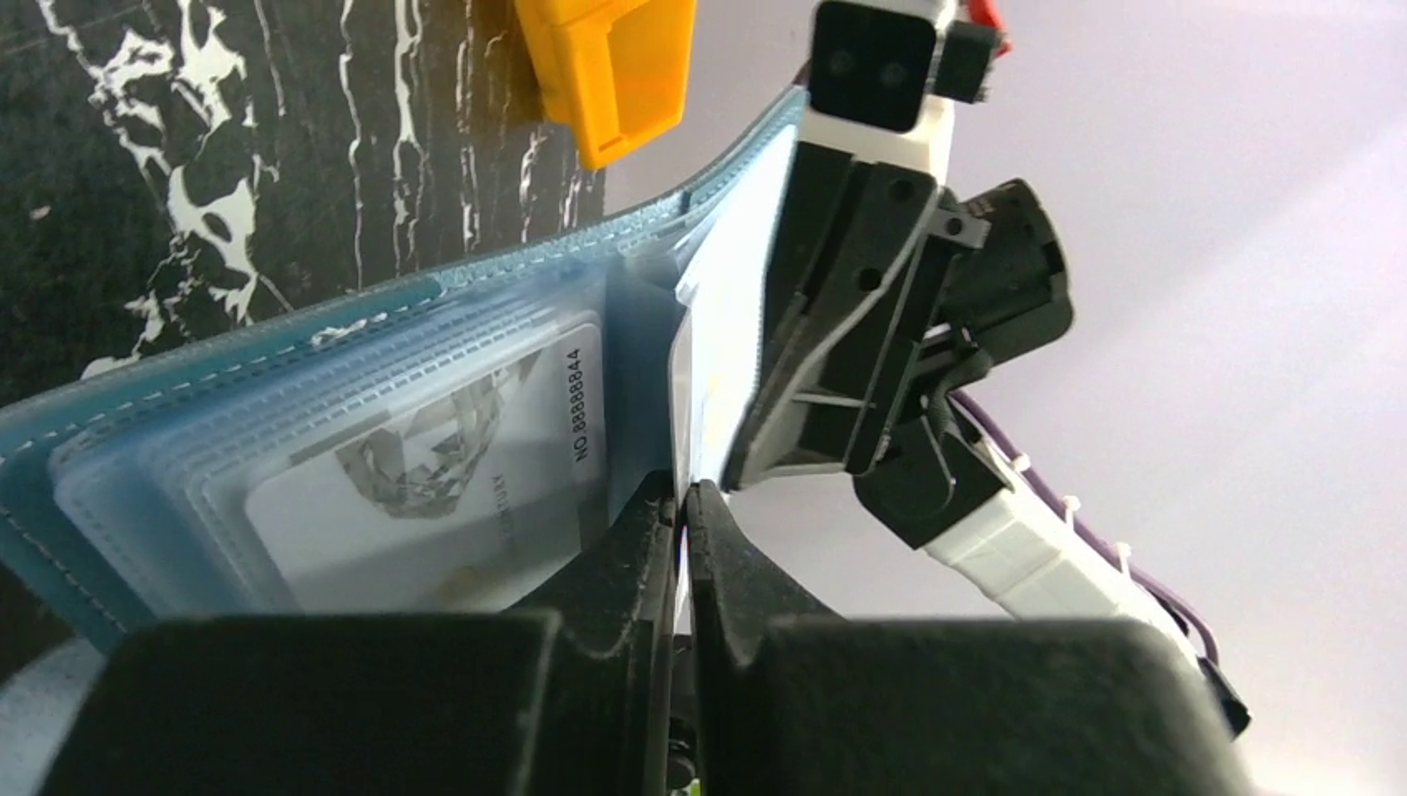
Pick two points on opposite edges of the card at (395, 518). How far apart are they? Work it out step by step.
True size ≈ 5.5 cm
Edges: (275, 563), (604, 443)
Apparent size = √((604 - 275)² + (563 - 443)²) = 350 px
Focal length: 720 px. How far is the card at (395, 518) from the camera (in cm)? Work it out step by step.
Depth = focal length · true size / apparent size = 720 · 5.5 / 350 = 11.3 cm
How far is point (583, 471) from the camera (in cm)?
13.1
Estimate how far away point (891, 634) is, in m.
0.033
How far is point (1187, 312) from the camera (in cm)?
64.4
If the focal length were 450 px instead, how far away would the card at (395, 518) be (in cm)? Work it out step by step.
Depth = focal length · true size / apparent size = 450 · 5.5 / 350 = 7.1 cm
